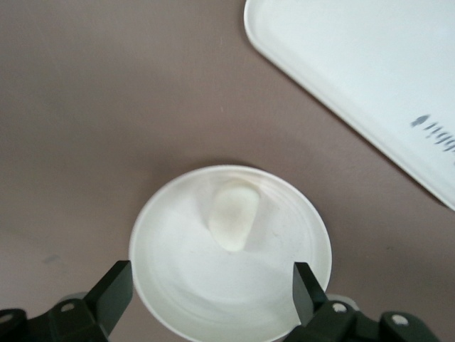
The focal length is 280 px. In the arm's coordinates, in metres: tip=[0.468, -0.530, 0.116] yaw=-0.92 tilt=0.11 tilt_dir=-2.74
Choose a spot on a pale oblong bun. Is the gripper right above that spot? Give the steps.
Pale oblong bun: at (234, 214)
Spot straight below the gripper: (220, 228)
Error right in the image ≈ 0.012 m
Error up in the image ≈ 0.013 m
Image right, in the arm's axes = (cos(yaw), sin(yaw)) = (cos(-0.92), sin(-0.92)) = (0.606, -0.796)
Image up, in the arm's axes = (-sin(yaw), cos(yaw)) = (0.796, 0.606)
Move = error right * image right + error up * image up = 0.012 * (0.606, -0.796) + 0.013 * (0.796, 0.606) = (0.018, -0.002) m
Target = tip + move = (0.468, -0.530) + (0.018, -0.002) = (0.486, -0.532) m
Length of the move = sqrt(0.018^2 + (-0.002)^2) = 0.018 m
Lined up (within 0.02 m)? 0.018 < 0.02, so yes
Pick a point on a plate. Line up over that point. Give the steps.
Plate: at (274, 289)
Spot straight below the gripper: (220, 228)
Error right in the image ≈ 0.052 m
Error up in the image ≈ -0.084 m
Image right, in the arm's axes = (cos(yaw), sin(yaw)) = (cos(-0.92), sin(-0.92)) = (0.606, -0.796)
Image up, in the arm's axes = (-sin(yaw), cos(yaw)) = (0.796, 0.606)
Move = error right * image right + error up * image up = 0.052 * (0.606, -0.796) + (-0.084) * (0.796, 0.606) = (-0.035, -0.092) m
Target = tip + move = (0.468, -0.530) + (-0.035, -0.092) = (0.433, -0.622) m
Length of the move = sqrt((-0.035)^2 + (-0.092)^2) = 0.098 m
Lined up before moving (within 0.02 m)? 0.098 >= 0.02, so no
